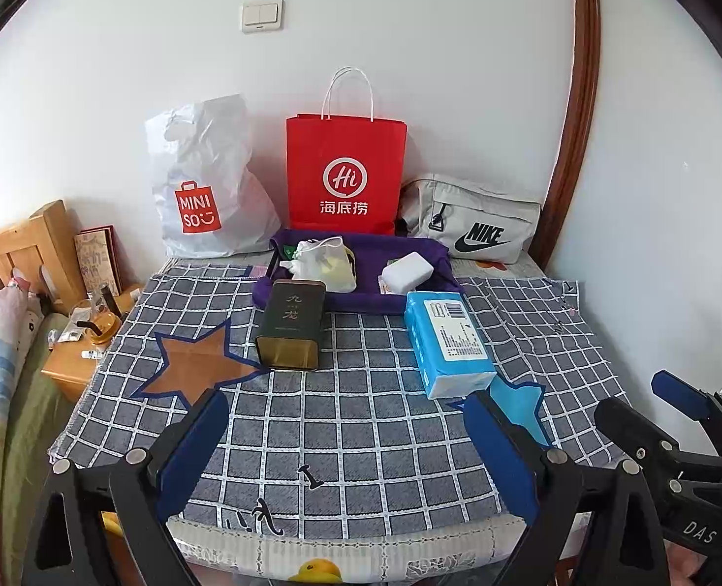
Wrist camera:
### Work out whether point (423, 344) or the worktop at (352, 434) is the more distant one. Tell me briefly.
That would be point (423, 344).

### Is point (560, 405) nearer to the camera than point (318, 243), or the other way round? Tell me briefly.
That's point (560, 405).

### Estimate the depth separation of point (247, 127) relative to point (98, 417). Tell me briefly.
182 millimeters more distance.

### Along the viewing direction, how far away is point (580, 141)? Tell me briefly.
Roughly 588 millimeters.

### In this picture, how far from the camera is point (432, 365)? Tell me briefly.
Point (432, 365) sits about 352 millimeters away.

